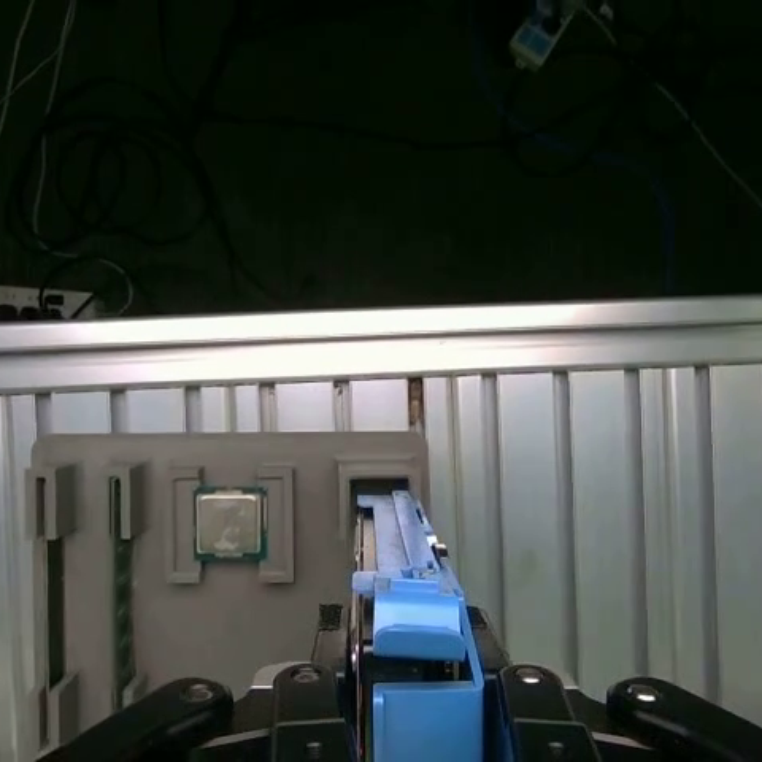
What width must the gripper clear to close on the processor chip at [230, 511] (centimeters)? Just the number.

3.4

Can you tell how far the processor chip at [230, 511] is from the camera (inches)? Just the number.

12.4

